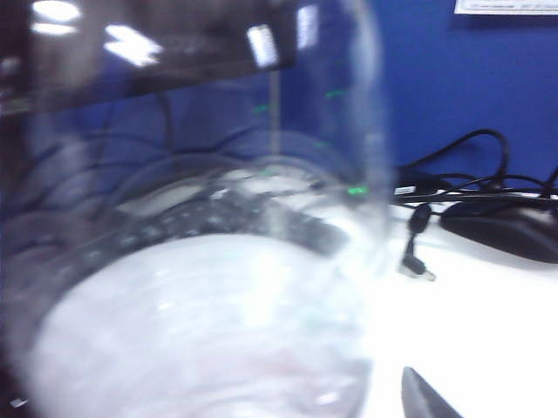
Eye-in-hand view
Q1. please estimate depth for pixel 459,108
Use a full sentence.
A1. From the viewpoint of this photo, pixel 459,108 is 545 mm away.

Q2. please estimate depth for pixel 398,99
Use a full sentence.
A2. From the viewpoint of this photo, pixel 398,99 is 583 mm away.

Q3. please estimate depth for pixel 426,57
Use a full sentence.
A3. From the viewpoint of this photo, pixel 426,57 is 544 mm away.

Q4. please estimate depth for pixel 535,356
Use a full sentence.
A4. From the viewpoint of this photo, pixel 535,356 is 234 mm away.

